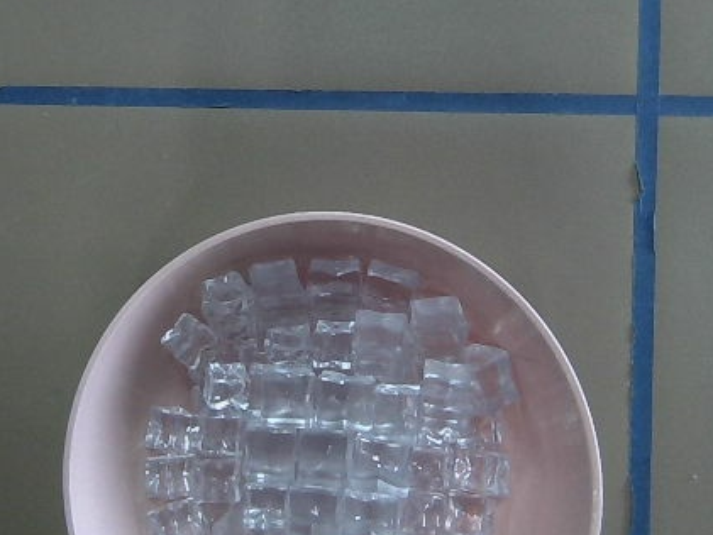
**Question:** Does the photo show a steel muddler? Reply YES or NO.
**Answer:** NO

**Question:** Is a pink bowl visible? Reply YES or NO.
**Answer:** YES

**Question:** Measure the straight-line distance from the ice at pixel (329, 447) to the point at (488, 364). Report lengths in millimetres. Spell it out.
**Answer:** seventy-eight millimetres

